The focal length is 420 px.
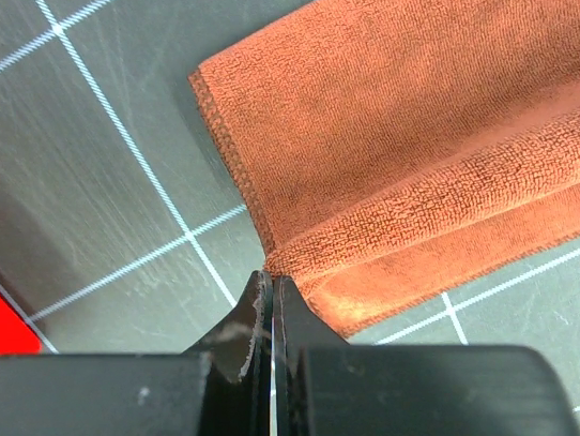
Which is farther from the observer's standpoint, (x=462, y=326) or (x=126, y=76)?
(x=462, y=326)

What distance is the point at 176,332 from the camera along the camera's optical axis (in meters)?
0.230

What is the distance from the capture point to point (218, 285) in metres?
0.223

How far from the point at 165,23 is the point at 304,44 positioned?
61mm

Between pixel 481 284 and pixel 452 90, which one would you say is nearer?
pixel 452 90

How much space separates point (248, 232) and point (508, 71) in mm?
141

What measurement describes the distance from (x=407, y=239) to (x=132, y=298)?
0.151 m

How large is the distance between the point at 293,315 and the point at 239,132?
0.111 meters

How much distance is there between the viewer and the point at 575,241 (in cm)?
22.7

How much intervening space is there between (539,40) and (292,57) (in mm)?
108

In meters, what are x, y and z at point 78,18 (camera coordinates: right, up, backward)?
(-0.091, 0.086, -0.181)

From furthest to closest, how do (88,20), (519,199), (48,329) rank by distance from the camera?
(48,329) > (88,20) > (519,199)

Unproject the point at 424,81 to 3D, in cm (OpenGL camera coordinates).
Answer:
(6.0, 6.0, -18.9)

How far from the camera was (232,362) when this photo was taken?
0.073 m

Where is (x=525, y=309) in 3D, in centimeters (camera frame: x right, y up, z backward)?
(13.4, -5.2, -23.7)

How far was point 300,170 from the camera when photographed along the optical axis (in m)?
0.195

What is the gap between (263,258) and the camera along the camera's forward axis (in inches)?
8.63

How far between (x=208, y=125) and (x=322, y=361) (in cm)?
17.0

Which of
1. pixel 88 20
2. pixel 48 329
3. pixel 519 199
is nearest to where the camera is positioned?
pixel 519 199

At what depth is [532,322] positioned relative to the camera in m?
0.240

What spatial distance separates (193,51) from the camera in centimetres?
18.7

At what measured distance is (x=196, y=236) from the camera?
0.214 meters
